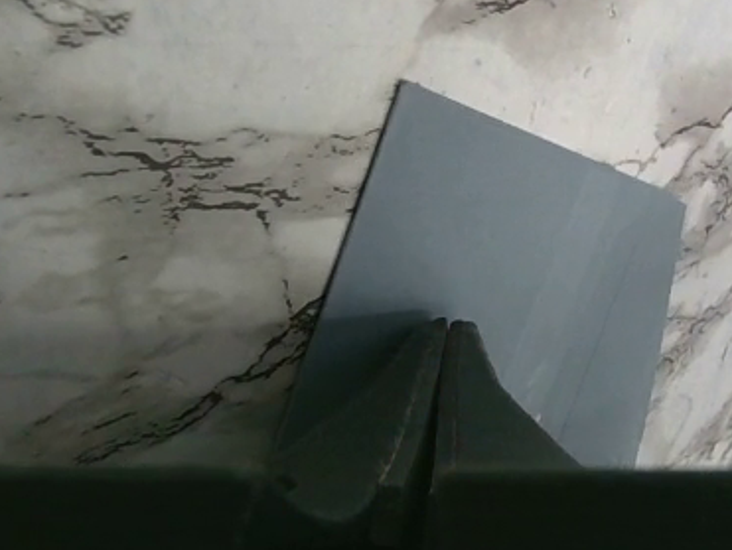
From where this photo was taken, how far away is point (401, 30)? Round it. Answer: 12 cm, roughly.
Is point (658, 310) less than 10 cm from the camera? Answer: No.
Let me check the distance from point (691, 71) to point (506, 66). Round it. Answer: It's about 8 cm.
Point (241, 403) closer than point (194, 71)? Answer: No.
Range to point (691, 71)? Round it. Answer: 19 cm or so.
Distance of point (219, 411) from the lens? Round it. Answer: Roughly 12 cm from the viewpoint.
